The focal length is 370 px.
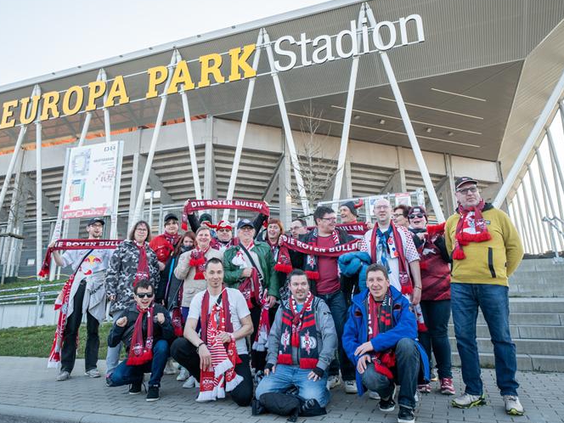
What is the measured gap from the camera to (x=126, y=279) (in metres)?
4.92

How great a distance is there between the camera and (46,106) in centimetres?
1889

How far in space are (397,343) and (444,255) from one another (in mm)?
1481

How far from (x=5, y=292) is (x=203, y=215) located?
13.1m

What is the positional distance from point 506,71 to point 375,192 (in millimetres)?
9718

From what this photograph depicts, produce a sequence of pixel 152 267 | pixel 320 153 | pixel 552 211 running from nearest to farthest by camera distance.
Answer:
1. pixel 152 267
2. pixel 320 153
3. pixel 552 211

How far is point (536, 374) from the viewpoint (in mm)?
4731

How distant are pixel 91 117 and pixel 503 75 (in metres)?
21.9

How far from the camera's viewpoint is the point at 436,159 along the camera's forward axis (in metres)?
24.4

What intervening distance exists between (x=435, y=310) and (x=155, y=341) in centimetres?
326

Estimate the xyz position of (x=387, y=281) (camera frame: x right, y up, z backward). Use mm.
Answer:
(1029, -684, -3646)

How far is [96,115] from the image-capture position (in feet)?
72.4

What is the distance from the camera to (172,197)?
22530 millimetres

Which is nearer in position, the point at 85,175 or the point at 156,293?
the point at 156,293

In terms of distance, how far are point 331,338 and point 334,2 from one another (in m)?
15.8

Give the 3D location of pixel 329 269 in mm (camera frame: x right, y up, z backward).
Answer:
(565, -688, -4402)

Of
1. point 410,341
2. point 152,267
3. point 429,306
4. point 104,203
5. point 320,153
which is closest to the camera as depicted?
point 410,341

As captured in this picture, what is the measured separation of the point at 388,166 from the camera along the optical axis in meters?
23.0

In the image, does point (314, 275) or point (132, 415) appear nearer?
point (132, 415)

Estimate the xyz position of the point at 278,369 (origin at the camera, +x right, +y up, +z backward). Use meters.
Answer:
(-0.04, -1.60, -3.75)

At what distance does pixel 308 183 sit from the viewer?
646 inches

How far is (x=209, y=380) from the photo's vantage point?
12.8ft
